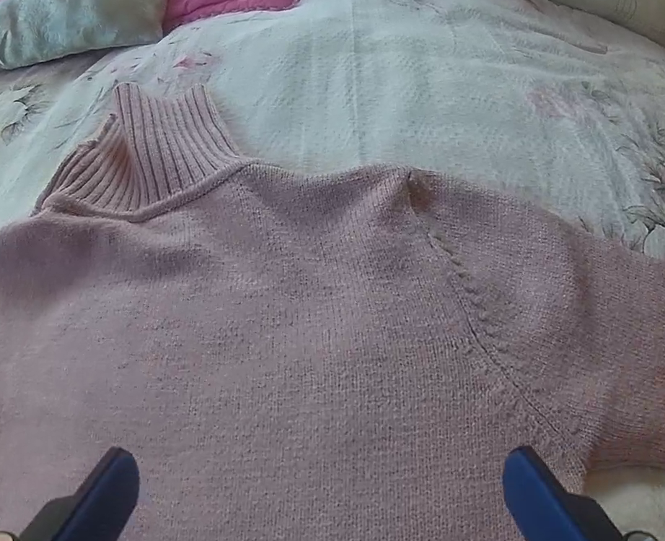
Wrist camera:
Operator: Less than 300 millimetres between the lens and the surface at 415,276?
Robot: Yes
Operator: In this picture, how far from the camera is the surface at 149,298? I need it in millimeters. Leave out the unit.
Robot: 232
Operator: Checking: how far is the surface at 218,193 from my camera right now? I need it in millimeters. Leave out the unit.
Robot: 269
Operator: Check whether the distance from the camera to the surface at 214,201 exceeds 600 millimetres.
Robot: No
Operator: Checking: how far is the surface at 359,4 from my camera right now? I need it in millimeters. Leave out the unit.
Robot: 454
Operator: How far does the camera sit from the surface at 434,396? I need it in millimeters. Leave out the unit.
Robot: 186
